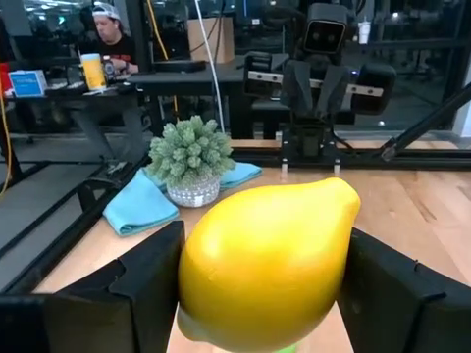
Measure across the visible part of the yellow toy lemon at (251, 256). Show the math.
Physical size ≈ 4.1 cm
Edge pixels: (186, 241), (342, 278)
Size in the image = √((342 − 186)² + (278 − 241)²) = 160 px
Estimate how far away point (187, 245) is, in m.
0.08
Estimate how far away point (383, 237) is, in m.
0.45
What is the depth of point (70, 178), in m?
2.67
